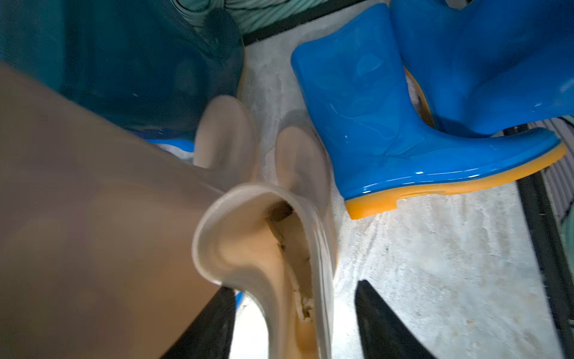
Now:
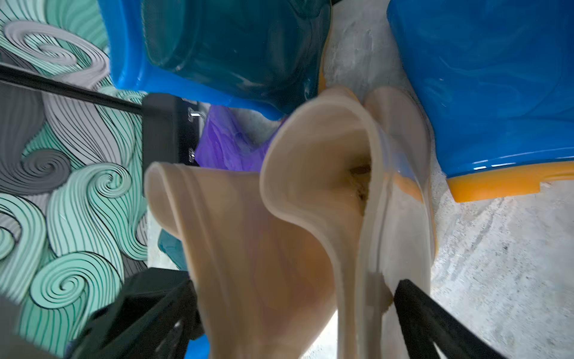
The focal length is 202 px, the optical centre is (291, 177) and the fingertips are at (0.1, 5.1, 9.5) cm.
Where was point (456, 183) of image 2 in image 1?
[350, 205]
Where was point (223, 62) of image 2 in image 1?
[121, 106]
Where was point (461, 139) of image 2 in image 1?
[350, 170]
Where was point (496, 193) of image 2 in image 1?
[375, 210]
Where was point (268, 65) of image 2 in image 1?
[179, 103]
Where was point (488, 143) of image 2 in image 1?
[365, 173]
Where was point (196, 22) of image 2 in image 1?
[81, 73]
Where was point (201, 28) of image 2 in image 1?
[89, 79]
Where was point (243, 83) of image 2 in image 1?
[148, 126]
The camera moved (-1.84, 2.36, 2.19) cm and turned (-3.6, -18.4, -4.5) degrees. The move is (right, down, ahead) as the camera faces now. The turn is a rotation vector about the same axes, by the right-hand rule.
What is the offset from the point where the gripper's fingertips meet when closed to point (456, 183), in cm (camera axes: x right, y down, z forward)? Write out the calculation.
Match in image 1: (350, 205)
Lens distortion: small
Without the rotation = (350, 205) rotated by (3.6, 18.4, 4.5) degrees = (427, 204)
Shift in x = 427 - 456 = -29 px
Pixels from centre = 427 - 291 = 136 px
Depth = (focal length * move right - pixels from centre * move ahead) / shift = (202 * (-1.84) - 136 * 2.19) / (-29) = (-371.68 - 297.84) / (-29) = -669.52 / (-29) = 23.1 cm
Right of the camera = (x - centre x) * depth / focal length = (456 - 291) * 23.1 / 202 = 18.9 cm
Down from the camera = (y - centre y) * depth / focal length = (183 - 177) * 23.1 / 202 = 0.7 cm
From the fingertips = (right, down, depth) - fingertips = (18.9, 0.7, 23.1) - (0.1, 5.1, 9.5) = (18.8, -4.4, 13.6) cm
Between the fingers? no
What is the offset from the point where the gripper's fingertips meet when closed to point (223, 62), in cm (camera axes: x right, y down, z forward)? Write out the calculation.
Match in image 1: (121, 106)
Lens distortion: small
Without the rotation = (121, 106) rotated by (3.6, 18.4, 4.5) degrees = (213, 96)
Shift in y = 96 - 62 = 34 px
Pixels from centre = 96 - 177 = -81 px
Depth = (focal length * move down - pixels from centre * move ahead) / shift = (202 * 2.36 - (-81) * 2.19) / 34 = (476.72 - (-177.39)) / 34 = 654.11 / 34 = 19.2 cm
Right of the camera ~ -6.5 cm
Down from the camera ~ -10.3 cm
From the fingertips = (right, down, depth) - fingertips = (-6.5, -10.3, 19.2) - (0.1, 5.1, 9.5) = (-6.6, -15.4, 9.7) cm
Between the fingers? no
